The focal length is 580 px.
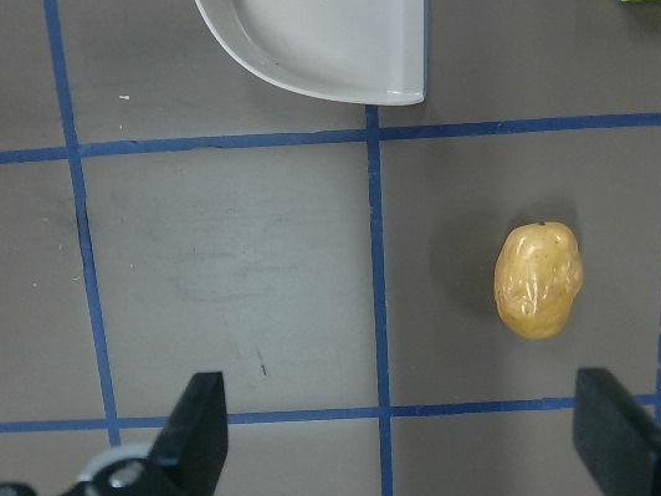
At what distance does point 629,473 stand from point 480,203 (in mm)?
360

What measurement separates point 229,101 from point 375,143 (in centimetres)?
11.9

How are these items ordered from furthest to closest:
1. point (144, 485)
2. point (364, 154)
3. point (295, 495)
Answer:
point (295, 495)
point (364, 154)
point (144, 485)

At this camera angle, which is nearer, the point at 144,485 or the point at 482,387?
the point at 144,485

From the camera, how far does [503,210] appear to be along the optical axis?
0.460 meters

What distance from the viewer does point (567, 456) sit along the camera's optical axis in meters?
0.507

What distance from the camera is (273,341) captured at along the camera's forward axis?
0.496m

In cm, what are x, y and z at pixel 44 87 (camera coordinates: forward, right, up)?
(46.0, -22.3, 12.5)

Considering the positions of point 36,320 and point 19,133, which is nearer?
point 19,133

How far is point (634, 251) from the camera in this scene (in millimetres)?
461

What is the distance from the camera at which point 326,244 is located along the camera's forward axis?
0.475 m

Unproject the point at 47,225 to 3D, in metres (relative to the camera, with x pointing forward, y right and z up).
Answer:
(0.485, -0.230, 0.018)

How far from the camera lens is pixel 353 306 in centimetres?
48.6

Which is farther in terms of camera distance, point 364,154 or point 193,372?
point 193,372

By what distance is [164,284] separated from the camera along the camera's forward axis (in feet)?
1.609

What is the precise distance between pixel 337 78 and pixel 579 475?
401mm

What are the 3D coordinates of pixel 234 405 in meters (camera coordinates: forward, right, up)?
(0.512, -0.083, -0.137)

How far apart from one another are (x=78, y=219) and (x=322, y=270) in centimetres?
20.2

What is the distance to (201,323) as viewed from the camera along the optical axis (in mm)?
497

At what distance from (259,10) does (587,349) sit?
38.1 centimetres

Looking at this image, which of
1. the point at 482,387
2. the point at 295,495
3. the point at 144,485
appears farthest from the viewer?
the point at 295,495

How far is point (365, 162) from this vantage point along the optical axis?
1.502 feet

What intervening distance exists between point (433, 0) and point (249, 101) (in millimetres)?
159
